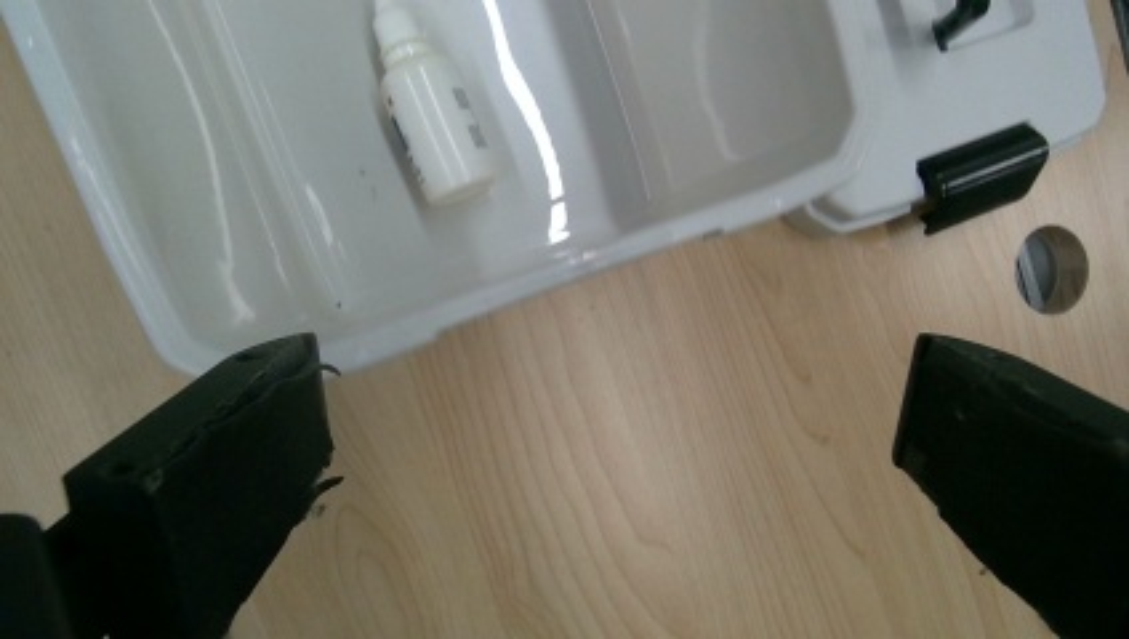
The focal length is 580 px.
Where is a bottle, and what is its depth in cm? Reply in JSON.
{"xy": [430, 113], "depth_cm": 24.4}
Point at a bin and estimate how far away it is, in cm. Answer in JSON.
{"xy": [640, 251], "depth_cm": 13.3}
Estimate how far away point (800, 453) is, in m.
0.287
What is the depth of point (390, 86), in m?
0.242
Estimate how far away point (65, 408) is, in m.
0.222
